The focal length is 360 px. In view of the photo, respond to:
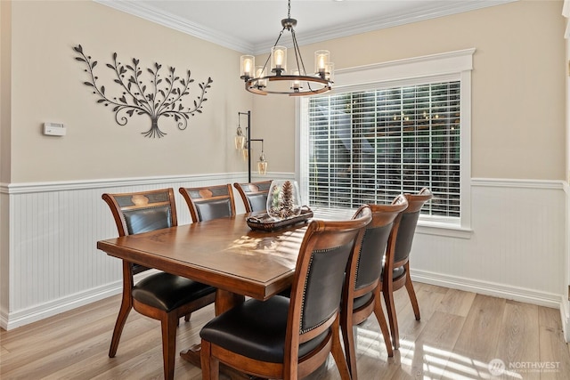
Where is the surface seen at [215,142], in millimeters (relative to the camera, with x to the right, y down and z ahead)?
(-826, -565, 4355)

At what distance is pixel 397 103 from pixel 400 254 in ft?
6.51

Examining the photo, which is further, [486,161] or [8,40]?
[486,161]

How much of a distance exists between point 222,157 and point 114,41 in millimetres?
1693

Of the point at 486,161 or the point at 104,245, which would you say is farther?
the point at 486,161

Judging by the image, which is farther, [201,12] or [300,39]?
[300,39]

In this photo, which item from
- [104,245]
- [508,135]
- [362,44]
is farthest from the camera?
[362,44]

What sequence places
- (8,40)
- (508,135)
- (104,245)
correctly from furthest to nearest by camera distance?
(508,135) → (8,40) → (104,245)

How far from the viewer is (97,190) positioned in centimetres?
321

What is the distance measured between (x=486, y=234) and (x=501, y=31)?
1793mm

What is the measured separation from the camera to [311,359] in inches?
59.1

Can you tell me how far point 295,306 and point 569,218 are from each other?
7.43 feet

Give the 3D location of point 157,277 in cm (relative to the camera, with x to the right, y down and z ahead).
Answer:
(-79, 54, 225)

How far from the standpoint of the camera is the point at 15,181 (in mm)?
2689

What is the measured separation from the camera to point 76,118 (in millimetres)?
3027

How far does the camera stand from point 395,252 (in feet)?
7.81

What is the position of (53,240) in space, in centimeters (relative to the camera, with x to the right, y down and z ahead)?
(-186, 41, 293)

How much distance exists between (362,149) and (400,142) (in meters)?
0.44

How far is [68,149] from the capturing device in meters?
2.99

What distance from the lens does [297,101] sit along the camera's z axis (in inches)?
173

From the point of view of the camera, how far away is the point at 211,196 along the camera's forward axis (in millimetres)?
2902

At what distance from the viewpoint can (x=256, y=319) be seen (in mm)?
1626

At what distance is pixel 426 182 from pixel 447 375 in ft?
6.74
